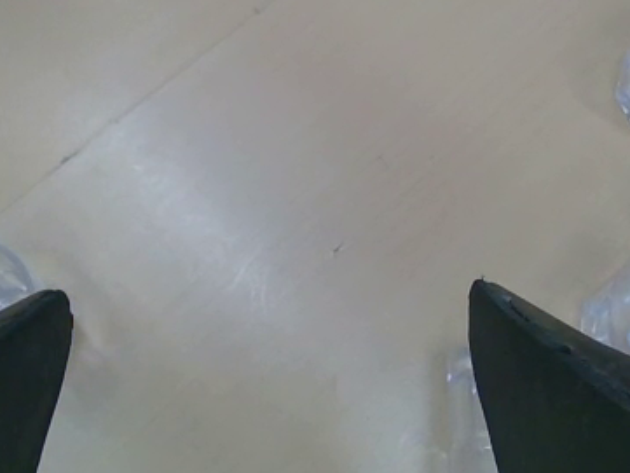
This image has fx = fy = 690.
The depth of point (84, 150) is 38 cm.
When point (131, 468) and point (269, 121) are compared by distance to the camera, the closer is point (131, 468).
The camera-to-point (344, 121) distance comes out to 38 cm.
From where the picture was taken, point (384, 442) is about 34 cm away.
